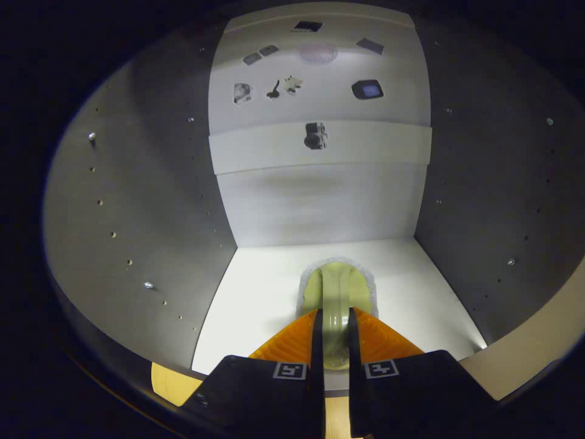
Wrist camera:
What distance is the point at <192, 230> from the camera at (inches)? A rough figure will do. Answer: 10 inches, roughly.
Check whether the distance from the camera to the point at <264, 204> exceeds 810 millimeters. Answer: Nope
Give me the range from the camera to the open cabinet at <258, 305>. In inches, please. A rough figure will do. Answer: Close to 10 inches.
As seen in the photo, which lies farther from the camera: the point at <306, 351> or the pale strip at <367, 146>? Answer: The farther one is the pale strip at <367, 146>.
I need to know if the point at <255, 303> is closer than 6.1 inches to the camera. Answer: Nope
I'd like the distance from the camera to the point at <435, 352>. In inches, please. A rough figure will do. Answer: I'd say 2 inches.
